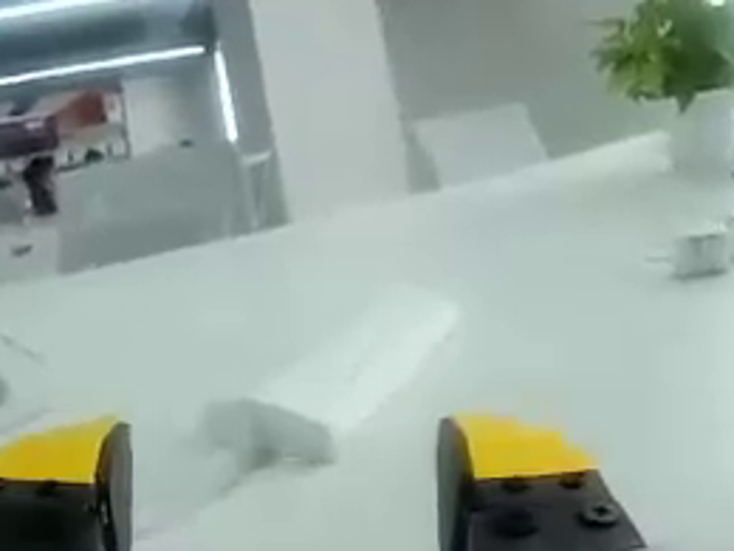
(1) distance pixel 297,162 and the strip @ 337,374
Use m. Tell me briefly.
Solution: My estimate is 2.576 meters.
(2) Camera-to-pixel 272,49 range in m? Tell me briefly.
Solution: Depth: 2.690 meters.
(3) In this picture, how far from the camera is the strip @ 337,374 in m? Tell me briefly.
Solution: The depth is 0.348 meters.
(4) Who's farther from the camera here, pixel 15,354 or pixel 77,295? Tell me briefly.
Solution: Pixel 77,295, I'd say.
